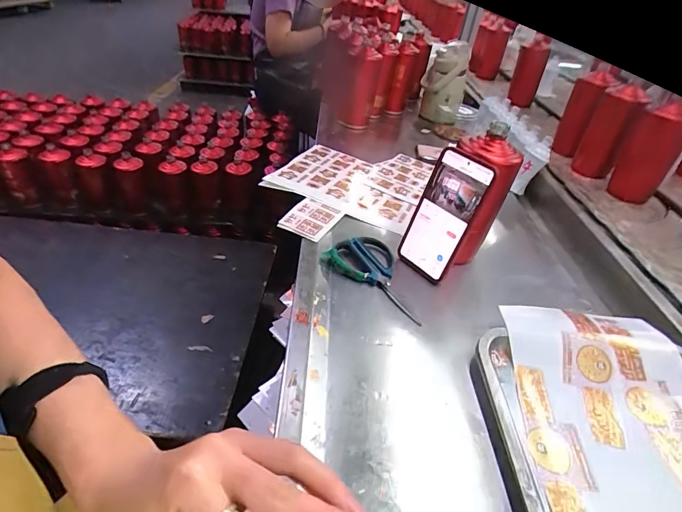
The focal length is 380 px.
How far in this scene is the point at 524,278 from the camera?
0.576 m

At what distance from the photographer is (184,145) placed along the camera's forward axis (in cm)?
124.6

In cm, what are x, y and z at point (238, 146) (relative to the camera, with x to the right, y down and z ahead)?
(-35.0, -37.3, 131.4)

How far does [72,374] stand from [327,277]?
29.4 centimetres

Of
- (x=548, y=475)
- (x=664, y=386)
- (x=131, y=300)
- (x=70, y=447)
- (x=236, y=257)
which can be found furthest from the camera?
(x=236, y=257)

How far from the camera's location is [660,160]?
0.767 meters

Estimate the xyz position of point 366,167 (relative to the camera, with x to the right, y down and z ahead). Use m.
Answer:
(0.052, -0.180, 0.787)

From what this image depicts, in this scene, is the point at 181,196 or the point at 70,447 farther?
the point at 181,196

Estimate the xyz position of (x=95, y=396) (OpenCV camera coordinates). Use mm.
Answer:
(-179, 102, 281)

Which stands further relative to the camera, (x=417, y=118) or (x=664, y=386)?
(x=417, y=118)

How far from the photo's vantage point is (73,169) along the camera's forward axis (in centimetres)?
120.8

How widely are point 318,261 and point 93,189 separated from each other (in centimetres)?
105.9

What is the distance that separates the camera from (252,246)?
1.127 m

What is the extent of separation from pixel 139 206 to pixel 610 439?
132.3 cm

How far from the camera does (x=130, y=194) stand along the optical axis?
1.256m

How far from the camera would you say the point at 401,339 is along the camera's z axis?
1.449 ft

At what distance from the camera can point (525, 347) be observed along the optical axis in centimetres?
43.9

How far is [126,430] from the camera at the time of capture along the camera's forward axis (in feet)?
0.879

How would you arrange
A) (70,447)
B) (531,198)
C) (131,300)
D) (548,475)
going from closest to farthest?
(70,447)
(548,475)
(531,198)
(131,300)

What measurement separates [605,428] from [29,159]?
1.538 metres

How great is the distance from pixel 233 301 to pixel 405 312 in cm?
61.9

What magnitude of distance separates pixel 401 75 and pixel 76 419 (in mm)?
1102
